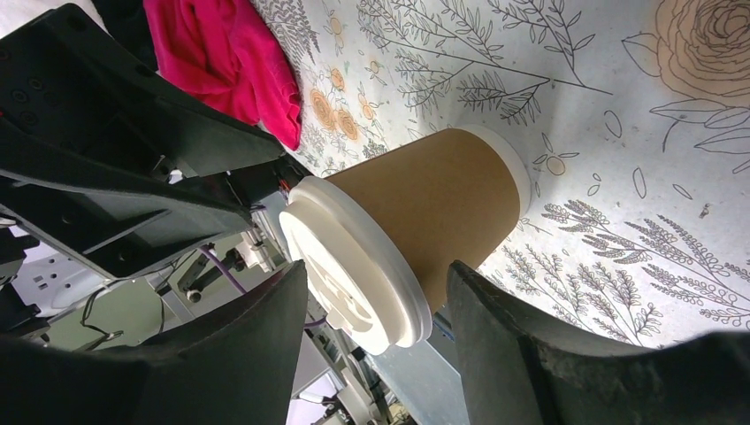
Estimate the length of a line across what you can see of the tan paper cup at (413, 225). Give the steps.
Physical size ≈ 7.0 cm
Endpoints: (388, 152), (441, 305)
Apparent size = √((441 − 388)² + (305 − 152)²) = 162 px
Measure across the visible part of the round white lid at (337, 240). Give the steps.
Physical size ≈ 7.5 cm
Endpoints: (303, 179), (397, 344)
Apparent size = √((397 − 303)² + (344 − 179)²) = 190 px
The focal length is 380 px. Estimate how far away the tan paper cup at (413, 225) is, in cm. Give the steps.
Depth = focal length × physical size / apparent size = 380 × 7.0 / 162 = 16.4 cm
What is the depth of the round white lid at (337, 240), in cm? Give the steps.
Depth = focal length × physical size / apparent size = 380 × 7.5 / 190 = 15.0 cm
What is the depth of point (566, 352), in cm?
5.5
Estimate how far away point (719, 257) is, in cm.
13.3
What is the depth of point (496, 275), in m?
0.256
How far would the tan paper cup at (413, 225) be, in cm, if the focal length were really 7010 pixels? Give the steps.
Depth = focal length × physical size / apparent size = 7010 × 7.0 / 162 = 302.9 cm
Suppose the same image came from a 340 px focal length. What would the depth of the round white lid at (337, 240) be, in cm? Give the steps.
Depth = focal length × physical size / apparent size = 340 × 7.5 / 190 = 13.4 cm
